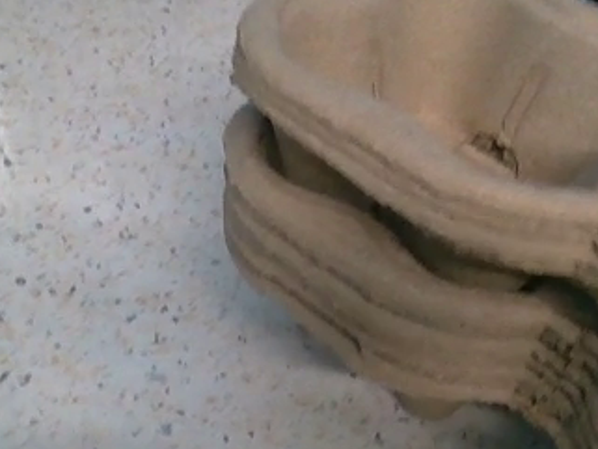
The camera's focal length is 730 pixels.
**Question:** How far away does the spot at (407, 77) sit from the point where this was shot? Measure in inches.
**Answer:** It's 8.3 inches away.

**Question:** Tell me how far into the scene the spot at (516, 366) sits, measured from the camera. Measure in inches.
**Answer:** Roughly 6.1 inches from the viewpoint.

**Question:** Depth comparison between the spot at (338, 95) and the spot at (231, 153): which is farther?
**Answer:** The farther one is the spot at (231, 153).

